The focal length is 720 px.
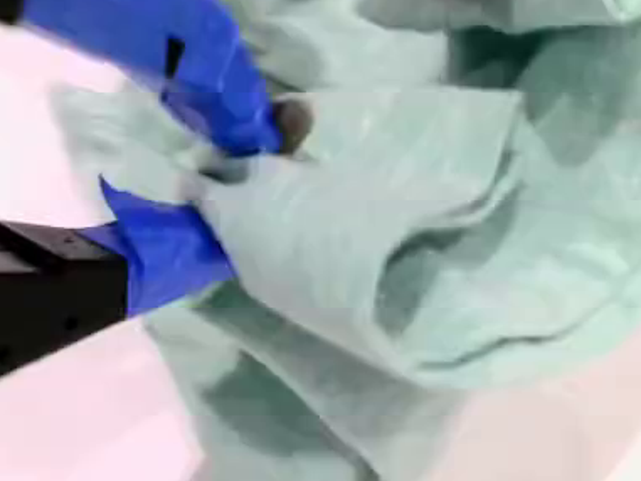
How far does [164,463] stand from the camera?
198 millimetres

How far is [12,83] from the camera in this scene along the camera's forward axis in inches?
12.25

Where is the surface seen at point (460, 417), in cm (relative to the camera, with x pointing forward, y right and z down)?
(17.2, 3.3, 4.6)

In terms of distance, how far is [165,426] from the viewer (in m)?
0.204

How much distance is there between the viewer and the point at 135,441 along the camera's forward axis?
20.5cm

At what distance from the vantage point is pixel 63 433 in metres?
0.216

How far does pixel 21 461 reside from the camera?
0.216 meters

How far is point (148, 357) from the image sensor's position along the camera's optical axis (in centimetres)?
21.7

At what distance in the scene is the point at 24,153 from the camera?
0.934ft

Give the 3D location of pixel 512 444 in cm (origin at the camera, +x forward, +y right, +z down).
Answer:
(16.7, 4.4, 5.2)

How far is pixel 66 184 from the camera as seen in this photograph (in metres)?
0.268

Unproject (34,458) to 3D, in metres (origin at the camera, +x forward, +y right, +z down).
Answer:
(0.215, -0.083, 0.070)
